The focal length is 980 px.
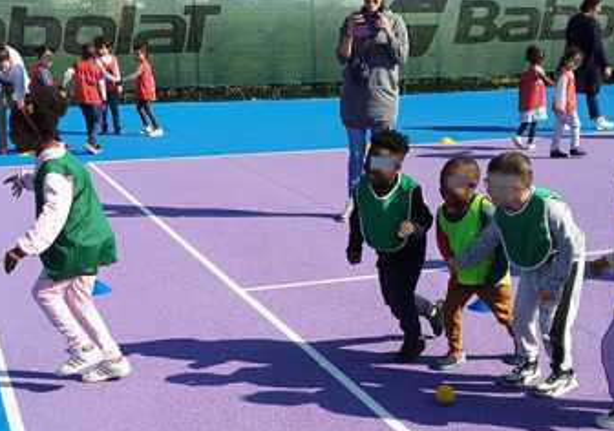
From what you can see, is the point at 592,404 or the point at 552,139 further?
the point at 552,139

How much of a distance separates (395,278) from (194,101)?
17.4 meters

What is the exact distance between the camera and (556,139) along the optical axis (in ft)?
49.6

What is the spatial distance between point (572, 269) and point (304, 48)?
731 inches

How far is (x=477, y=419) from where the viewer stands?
5.56 m

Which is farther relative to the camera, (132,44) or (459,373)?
(132,44)

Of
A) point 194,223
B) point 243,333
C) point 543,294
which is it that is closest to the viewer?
point 543,294

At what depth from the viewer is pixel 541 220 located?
5.61 metres

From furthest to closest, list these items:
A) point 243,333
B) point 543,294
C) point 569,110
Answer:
1. point 569,110
2. point 243,333
3. point 543,294

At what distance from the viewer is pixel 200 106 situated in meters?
22.5

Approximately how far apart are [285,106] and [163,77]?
282cm

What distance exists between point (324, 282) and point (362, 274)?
1.28 ft

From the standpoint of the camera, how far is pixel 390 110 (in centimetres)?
1044

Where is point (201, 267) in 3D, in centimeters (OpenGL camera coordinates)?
(-97, -49, -917)

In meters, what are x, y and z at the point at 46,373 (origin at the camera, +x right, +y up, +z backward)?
(-1.72, -1.05, -6.55)

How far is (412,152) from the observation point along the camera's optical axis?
15582mm

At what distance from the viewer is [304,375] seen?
6360mm

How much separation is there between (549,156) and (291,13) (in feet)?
32.2

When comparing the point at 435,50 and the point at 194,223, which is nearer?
the point at 194,223

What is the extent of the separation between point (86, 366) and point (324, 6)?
723 inches

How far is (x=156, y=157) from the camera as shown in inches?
622

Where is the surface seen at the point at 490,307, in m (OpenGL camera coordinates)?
(1.18, -0.59, -6.21)

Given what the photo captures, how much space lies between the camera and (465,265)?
237 inches
